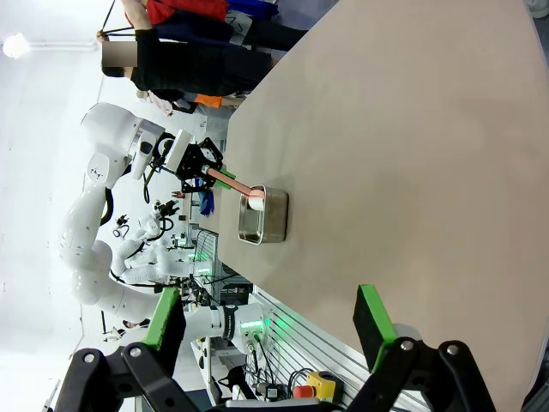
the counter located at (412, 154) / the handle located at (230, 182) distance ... 424 millimeters.
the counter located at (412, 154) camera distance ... 338 millimeters.
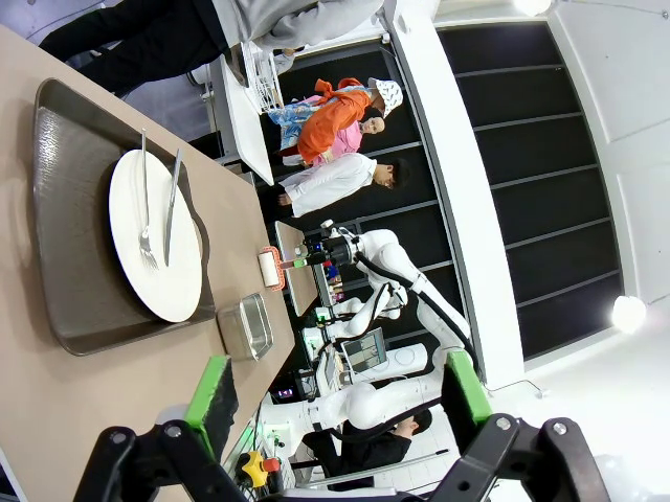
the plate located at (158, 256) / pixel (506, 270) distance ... 4715 millimeters.
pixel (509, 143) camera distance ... 4474 millimeters.
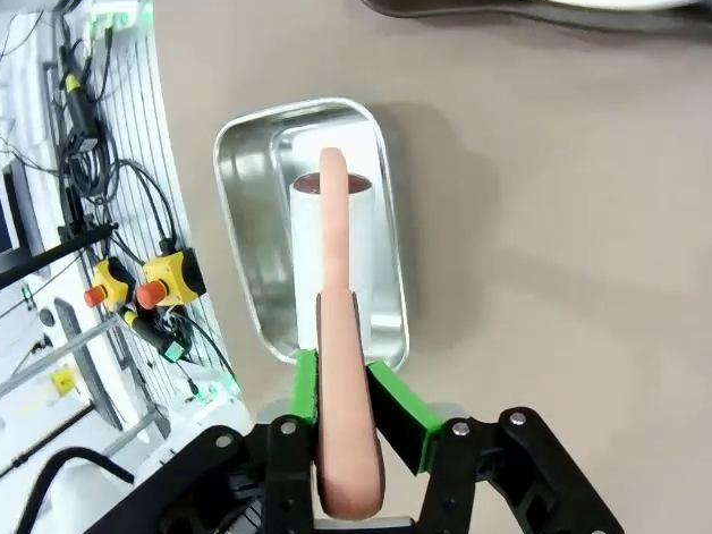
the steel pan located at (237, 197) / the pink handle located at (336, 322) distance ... 174 millimeters.
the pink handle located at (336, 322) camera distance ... 150 millimeters.
